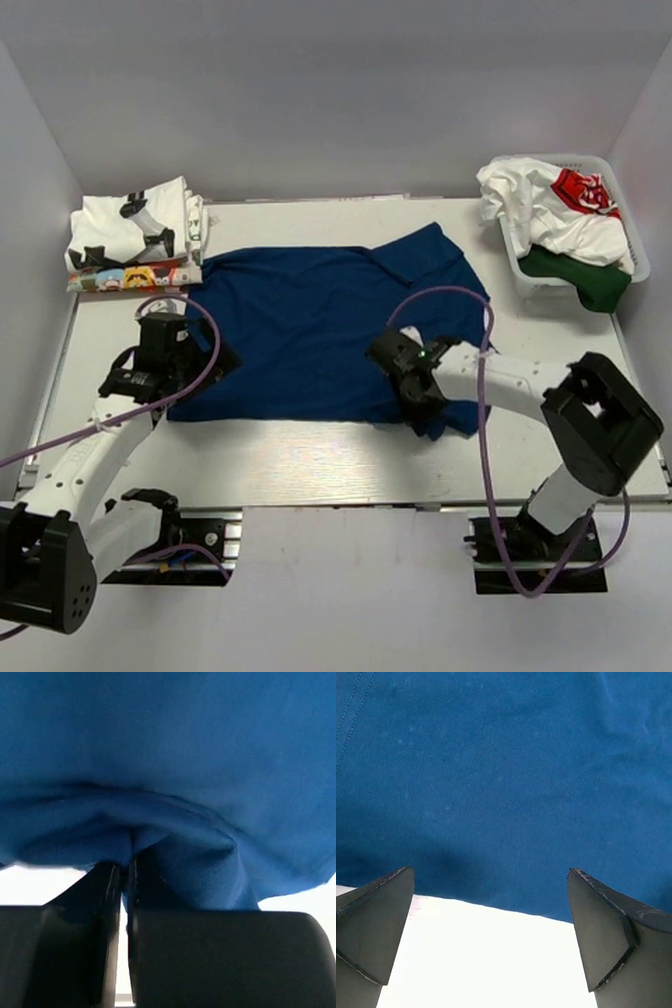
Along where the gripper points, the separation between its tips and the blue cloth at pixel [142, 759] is 0.7 inches.
